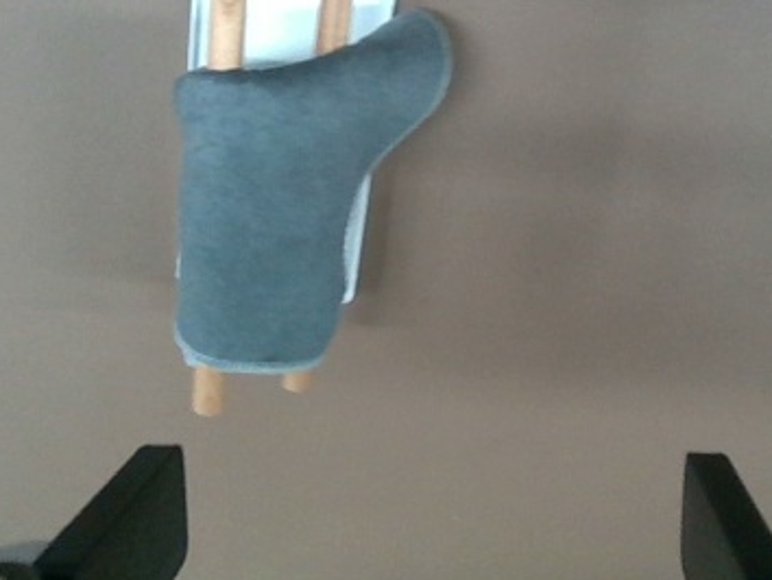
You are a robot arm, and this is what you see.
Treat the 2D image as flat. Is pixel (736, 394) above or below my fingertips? above
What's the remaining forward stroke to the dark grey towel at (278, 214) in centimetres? 21.4
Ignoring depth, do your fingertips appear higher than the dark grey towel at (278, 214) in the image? no
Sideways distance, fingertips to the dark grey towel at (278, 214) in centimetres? 8.5 to the left
